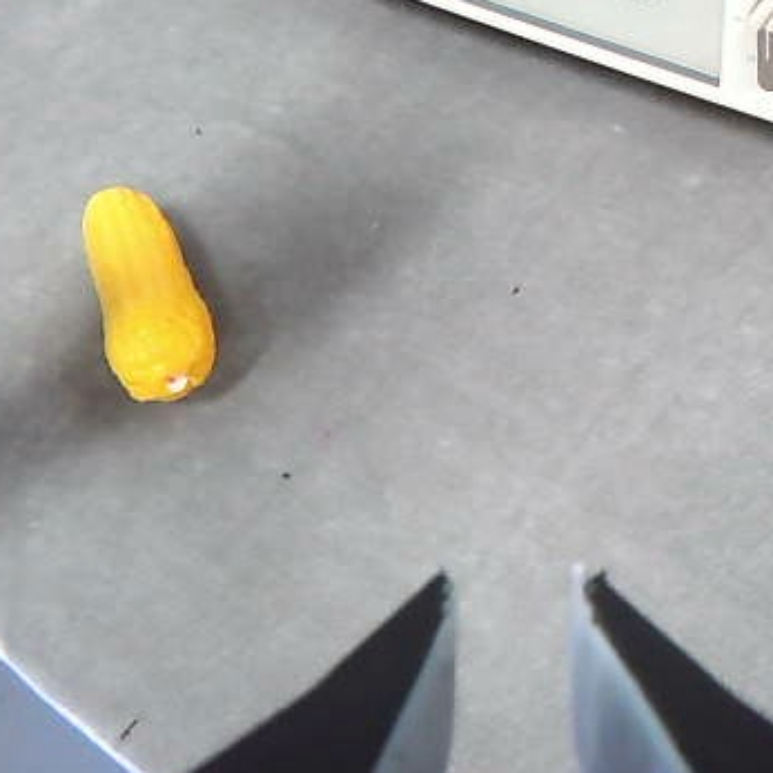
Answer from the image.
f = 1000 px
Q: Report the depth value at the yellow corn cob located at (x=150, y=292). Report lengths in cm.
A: In camera coordinates, the yellow corn cob located at (x=150, y=292) has a depth of 44.6 cm.
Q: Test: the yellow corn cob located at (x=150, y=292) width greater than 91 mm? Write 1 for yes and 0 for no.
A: 0
